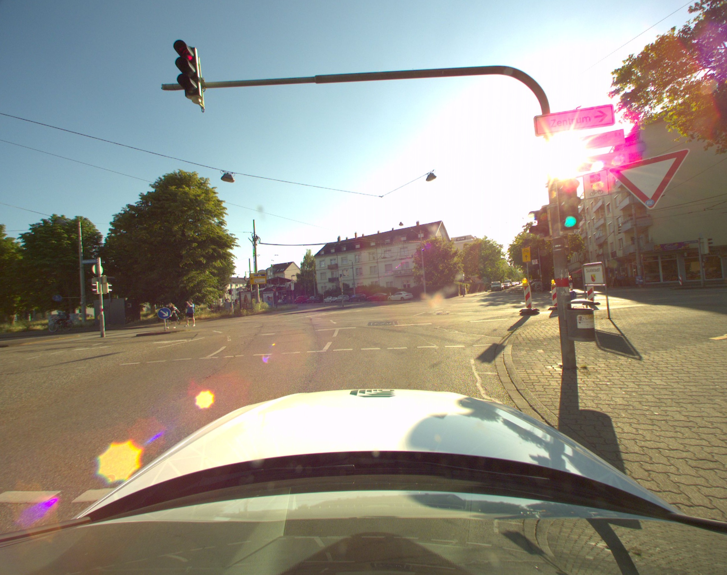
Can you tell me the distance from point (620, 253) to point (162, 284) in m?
55.0

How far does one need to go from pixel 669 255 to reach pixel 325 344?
3985cm

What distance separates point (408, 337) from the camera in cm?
821

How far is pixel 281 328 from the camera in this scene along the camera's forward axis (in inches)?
477

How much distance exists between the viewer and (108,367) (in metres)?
6.97

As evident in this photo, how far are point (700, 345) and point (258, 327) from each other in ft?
46.6

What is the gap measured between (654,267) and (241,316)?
1872 inches

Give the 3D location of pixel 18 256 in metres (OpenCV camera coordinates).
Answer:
(-43.26, -3.53, 33.59)

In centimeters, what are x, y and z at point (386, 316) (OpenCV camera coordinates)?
(97, 161, 1456)

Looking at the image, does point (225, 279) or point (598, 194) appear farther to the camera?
point (225, 279)

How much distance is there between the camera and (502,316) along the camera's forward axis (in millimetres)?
11980

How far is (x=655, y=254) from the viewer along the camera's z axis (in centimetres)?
2946

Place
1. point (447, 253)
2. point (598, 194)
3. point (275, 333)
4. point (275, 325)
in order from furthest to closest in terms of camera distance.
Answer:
point (447, 253), point (275, 325), point (275, 333), point (598, 194)

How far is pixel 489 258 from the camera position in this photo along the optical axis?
237ft

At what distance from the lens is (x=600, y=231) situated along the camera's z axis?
4428 cm

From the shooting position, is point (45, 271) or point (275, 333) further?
point (45, 271)

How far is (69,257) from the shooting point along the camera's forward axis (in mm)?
33814

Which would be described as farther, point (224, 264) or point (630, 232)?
point (630, 232)

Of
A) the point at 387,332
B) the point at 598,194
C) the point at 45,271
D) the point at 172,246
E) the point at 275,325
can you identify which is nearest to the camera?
the point at 598,194

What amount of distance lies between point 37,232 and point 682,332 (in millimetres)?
52663

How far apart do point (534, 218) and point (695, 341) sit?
13.1ft

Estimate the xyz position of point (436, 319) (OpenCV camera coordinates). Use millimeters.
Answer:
(3044, 1490, 12242)

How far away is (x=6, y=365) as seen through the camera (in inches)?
345
